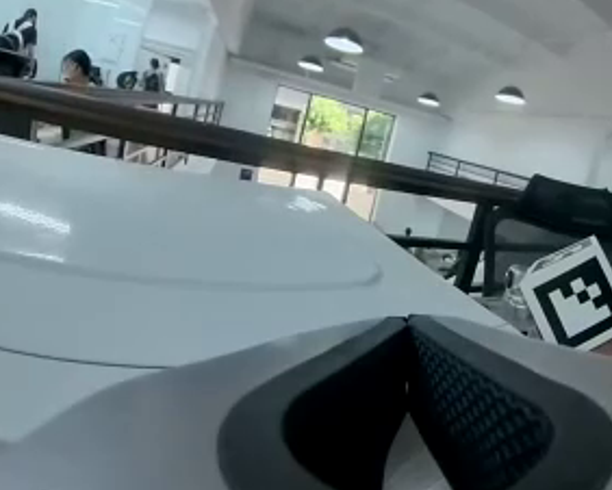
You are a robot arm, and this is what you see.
Of point (545, 282) and point (281, 87), the one sitting further away is point (281, 87).
Point (489, 57) lies at roughly 462 cm from the camera.
Measured from the camera, the farther of point (406, 57) and point (597, 72) is point (406, 57).
In camera coordinates, point (317, 105) has a depth of 563 cm.
